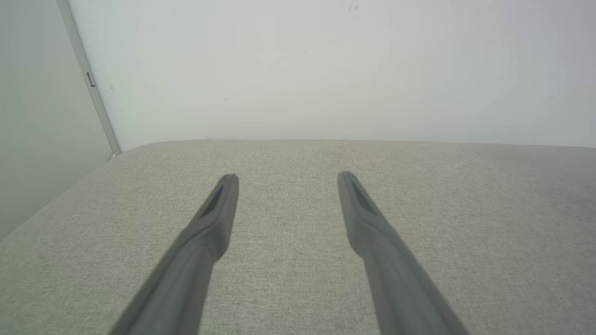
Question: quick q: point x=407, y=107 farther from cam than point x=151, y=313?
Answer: Yes.

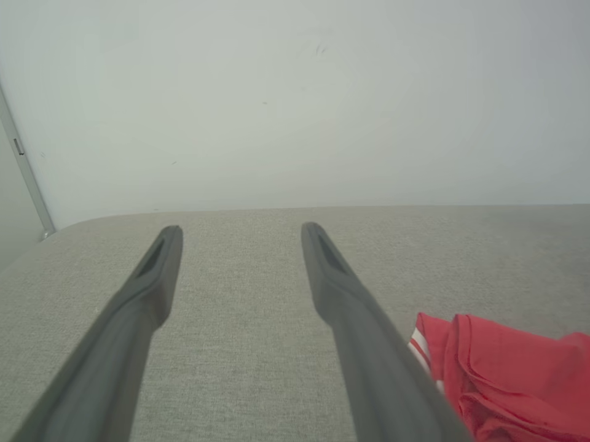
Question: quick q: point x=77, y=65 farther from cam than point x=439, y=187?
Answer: No.

